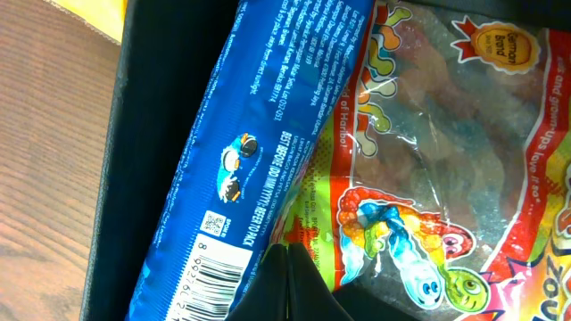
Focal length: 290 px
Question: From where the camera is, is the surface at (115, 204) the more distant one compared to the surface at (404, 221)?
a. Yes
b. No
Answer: b

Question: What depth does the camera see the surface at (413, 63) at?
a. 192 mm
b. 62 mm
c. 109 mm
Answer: c

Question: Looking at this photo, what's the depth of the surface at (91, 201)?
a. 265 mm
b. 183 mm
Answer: b

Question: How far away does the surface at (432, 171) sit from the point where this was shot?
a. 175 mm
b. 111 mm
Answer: b

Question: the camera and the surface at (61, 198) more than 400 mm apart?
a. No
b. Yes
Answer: a

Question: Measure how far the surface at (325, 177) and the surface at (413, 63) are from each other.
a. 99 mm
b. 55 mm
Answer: b

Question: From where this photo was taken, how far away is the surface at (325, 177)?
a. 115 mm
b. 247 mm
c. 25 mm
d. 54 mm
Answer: a

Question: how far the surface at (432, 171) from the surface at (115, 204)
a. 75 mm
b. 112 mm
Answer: b

